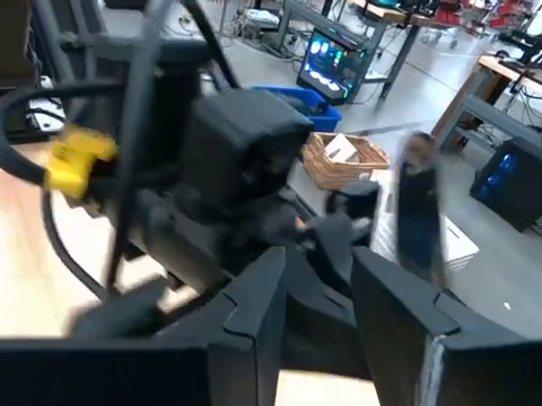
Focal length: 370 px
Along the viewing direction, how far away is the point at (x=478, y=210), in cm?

In this image, the depth of the point at (x=478, y=210) is roughly 261.0 centimeters.

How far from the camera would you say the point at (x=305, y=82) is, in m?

In this image, the depth of the point at (x=305, y=82) is roughly 3.457 meters.

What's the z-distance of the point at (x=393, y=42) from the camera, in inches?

The depth of the point at (x=393, y=42) is 151.9 inches.

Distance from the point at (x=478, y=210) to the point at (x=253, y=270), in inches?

The vector from the point at (x=253, y=270) to the point at (x=478, y=210) has a length of 115.8 inches.

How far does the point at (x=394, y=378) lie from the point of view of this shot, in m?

The point at (x=394, y=378) sits 0.075 meters from the camera.

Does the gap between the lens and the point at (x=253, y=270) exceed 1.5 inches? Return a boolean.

True

